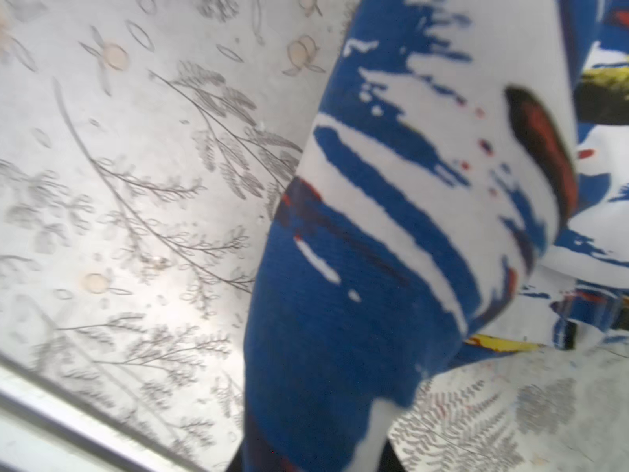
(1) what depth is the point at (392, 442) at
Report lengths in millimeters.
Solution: Looks like 186 millimeters.
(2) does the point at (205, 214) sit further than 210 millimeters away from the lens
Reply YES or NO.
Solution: NO.
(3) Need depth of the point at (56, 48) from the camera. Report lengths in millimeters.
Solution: I'd estimate 100 millimeters.
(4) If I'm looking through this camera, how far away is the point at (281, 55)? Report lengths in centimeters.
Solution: Looks like 11.8 centimeters.
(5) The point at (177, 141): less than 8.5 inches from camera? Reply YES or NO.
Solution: YES.
